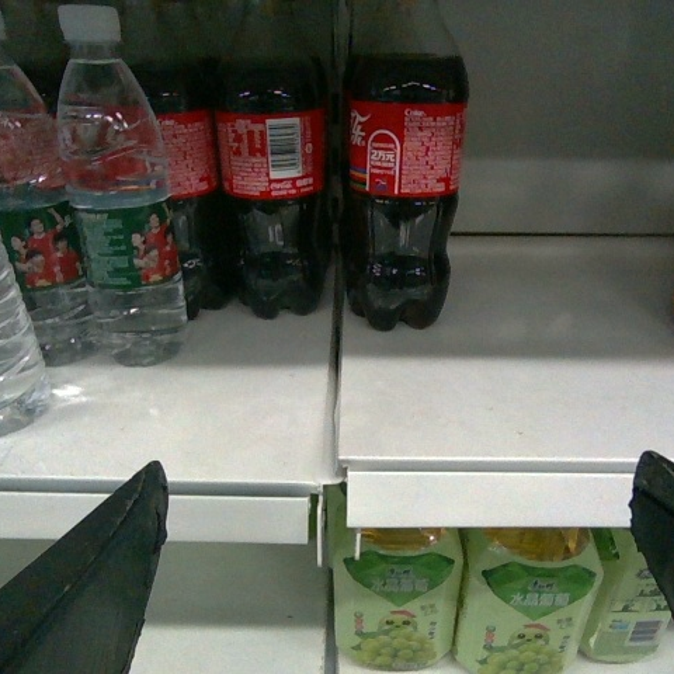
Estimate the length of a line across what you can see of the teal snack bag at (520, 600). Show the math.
Physical span ≈ 9.4 cm
Edge pixels: (461, 600), (593, 600)
Span in pixels = 593 - 461 = 132 px
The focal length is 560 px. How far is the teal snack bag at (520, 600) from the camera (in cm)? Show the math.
Distance = focal length · physical span / span in pixels = 560 · 9.4 / 132 = 39.9 cm
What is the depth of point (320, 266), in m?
0.454
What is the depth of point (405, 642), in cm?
44.2
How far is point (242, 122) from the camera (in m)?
0.375
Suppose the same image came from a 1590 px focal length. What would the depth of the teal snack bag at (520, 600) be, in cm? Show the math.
Distance = focal length · physical span / span in pixels = 1590 · 9.4 / 132 = 113.2 cm
